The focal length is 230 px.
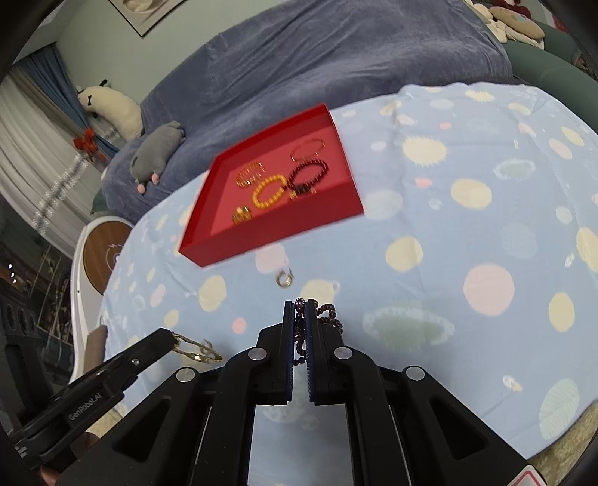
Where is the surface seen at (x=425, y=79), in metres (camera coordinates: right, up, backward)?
(0.478, 0.660, -0.603)

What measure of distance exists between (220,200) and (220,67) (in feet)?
3.86

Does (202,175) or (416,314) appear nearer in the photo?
(416,314)

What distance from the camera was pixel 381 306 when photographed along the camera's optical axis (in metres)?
0.18

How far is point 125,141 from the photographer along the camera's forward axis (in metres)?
1.36

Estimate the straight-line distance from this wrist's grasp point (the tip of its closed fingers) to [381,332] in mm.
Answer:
77

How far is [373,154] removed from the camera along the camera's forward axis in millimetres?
286

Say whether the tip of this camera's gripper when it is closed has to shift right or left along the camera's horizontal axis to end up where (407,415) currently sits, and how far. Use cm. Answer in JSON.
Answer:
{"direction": "right", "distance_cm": 3.3}

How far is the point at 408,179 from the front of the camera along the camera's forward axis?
0.766ft

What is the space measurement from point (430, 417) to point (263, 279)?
0.730 feet

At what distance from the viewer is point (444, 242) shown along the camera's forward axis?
178 millimetres

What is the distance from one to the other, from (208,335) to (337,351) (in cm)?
21.6

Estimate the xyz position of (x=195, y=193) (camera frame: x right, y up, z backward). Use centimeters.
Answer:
(-24.8, 13.7, -49.8)

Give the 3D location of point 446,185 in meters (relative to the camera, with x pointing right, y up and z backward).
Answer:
(0.157, 0.071, -0.206)

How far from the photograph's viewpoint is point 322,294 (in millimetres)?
210

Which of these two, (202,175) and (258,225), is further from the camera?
(202,175)

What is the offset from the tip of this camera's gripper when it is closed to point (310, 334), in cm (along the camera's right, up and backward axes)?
(0.3, 0.2, 3.7)

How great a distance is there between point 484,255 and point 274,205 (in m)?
0.26

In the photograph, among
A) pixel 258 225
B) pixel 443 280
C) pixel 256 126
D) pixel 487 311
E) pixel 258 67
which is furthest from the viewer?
pixel 258 67

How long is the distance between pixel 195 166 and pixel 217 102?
49.9 centimetres

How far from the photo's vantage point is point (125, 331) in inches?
13.58

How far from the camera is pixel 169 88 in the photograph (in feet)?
3.60

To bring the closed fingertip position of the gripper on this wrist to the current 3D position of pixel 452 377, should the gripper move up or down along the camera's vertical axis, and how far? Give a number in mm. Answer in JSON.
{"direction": "down", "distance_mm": 53}

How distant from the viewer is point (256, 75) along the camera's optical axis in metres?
0.95

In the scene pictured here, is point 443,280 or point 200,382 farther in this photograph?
point 443,280

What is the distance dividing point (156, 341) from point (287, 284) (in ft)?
0.46

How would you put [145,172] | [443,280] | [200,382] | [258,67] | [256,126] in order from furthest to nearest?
[145,172]
[258,67]
[256,126]
[443,280]
[200,382]
